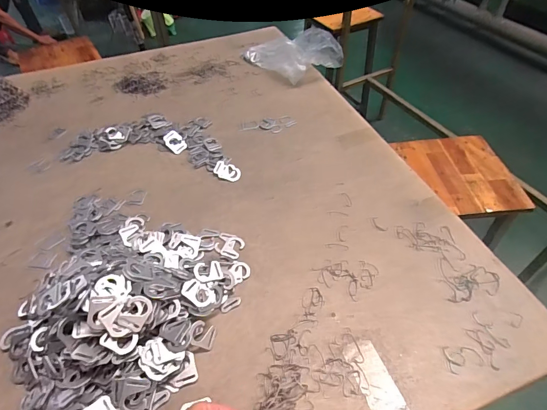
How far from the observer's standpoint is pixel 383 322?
53.6cm

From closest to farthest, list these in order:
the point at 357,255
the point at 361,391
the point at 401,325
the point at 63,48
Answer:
the point at 361,391 < the point at 401,325 < the point at 357,255 < the point at 63,48

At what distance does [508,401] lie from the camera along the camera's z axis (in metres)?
1.048

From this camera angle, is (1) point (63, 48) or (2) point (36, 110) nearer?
(2) point (36, 110)

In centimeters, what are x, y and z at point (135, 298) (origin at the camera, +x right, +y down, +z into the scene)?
(-19.0, 12.9, 48.4)

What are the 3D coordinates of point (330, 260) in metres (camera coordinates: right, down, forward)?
(0.100, 0.097, 0.614)

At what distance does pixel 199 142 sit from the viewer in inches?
32.56

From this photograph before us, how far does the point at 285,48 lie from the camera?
1005 mm

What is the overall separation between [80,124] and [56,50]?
87.7cm

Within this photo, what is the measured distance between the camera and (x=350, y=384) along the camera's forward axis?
483mm

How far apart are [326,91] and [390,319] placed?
2.095 ft

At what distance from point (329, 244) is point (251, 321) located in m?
0.195

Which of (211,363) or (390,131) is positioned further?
(390,131)

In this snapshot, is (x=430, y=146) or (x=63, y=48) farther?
(x=63, y=48)

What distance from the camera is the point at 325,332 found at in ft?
1.751

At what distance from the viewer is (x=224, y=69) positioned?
1.056 metres

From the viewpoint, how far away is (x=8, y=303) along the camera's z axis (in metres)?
0.573

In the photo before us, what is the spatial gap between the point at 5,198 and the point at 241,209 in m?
0.493

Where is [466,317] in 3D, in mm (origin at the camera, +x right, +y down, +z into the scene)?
(297, 174, 542)

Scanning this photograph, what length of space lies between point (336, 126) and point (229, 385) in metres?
0.613

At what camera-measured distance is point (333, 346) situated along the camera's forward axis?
0.519 m

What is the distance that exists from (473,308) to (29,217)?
32.18 inches

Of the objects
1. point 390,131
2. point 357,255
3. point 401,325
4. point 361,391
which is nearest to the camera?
point 361,391
